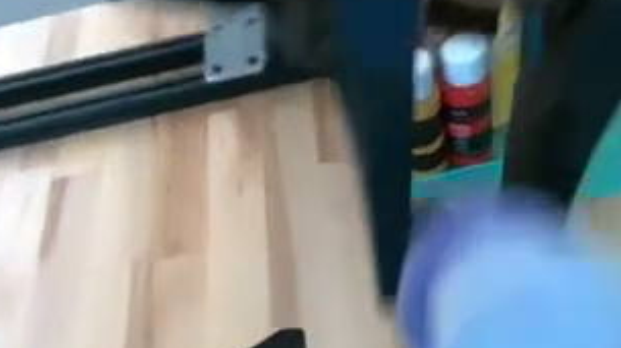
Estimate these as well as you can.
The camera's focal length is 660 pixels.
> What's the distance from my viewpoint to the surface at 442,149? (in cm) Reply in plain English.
Around 45.2 cm.
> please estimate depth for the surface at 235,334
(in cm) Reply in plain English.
It's about 43.0 cm away.
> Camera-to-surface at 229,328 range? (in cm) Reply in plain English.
Approximately 43.5 cm.
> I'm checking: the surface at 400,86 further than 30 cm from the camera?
no
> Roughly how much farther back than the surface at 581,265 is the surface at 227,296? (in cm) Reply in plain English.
37.7 cm farther.
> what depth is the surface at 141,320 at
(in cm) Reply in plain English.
The depth is 45.6 cm.
